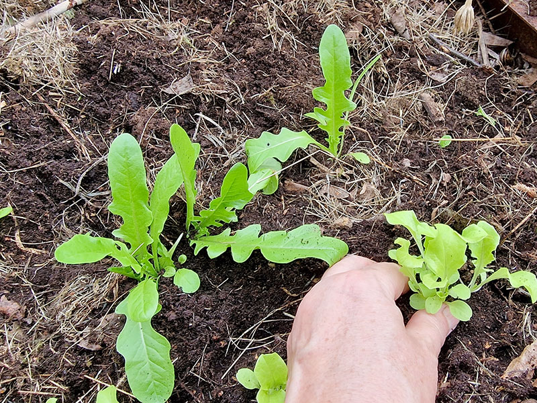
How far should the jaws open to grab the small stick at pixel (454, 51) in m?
0.003 m
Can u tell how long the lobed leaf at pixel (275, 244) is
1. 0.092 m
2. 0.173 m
1.
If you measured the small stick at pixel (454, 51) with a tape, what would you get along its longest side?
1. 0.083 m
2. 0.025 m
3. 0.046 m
3.
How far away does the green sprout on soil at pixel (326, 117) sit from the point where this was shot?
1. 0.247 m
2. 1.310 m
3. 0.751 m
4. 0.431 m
4.
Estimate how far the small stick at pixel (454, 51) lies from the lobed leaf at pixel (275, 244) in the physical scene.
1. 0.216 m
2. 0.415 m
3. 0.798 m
1.
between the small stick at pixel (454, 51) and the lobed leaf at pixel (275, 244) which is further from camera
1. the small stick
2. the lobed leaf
1.
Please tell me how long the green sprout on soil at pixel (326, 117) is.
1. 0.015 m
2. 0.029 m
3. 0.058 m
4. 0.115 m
4.
